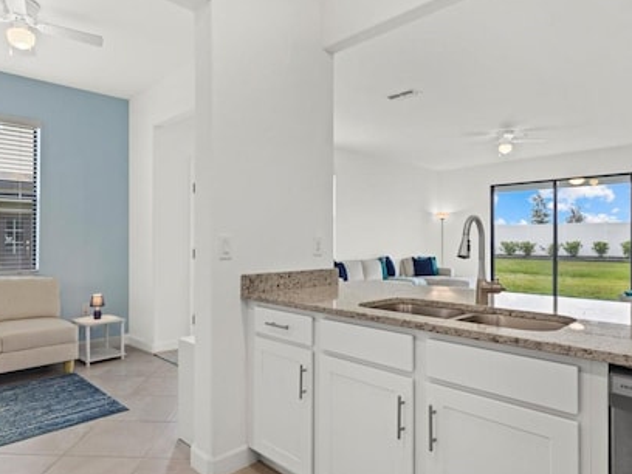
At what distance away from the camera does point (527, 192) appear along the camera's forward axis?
842 centimetres

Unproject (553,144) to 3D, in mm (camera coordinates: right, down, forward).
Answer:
(3549, -1387, 7007)

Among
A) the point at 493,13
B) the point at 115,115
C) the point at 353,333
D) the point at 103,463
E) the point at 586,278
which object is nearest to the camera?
the point at 353,333

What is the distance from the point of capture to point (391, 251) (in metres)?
8.31

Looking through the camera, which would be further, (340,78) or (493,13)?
(340,78)

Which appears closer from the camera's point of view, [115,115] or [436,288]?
[436,288]

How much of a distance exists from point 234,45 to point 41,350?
2985 mm

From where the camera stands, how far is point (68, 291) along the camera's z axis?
13.8 feet

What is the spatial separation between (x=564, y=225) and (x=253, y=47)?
24.5 ft

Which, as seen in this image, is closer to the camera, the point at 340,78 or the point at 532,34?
the point at 532,34

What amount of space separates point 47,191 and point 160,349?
194cm

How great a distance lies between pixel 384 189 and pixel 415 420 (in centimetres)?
679

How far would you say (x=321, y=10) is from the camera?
8.65 ft

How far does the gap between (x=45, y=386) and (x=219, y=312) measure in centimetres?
221

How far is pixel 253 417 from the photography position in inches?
86.4

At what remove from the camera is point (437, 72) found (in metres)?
3.94

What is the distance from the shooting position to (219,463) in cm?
210

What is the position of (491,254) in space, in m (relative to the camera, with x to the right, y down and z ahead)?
(3.32, 0.35, 8.73)

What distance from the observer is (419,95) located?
4.56 m

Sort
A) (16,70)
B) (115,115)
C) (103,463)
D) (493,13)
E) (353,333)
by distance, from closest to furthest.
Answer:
(353,333) < (103,463) < (493,13) < (16,70) < (115,115)

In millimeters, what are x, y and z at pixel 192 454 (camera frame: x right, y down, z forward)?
(-645, 1129, 2187)

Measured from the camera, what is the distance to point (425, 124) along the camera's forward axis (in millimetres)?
5747

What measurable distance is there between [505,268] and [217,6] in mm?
7938
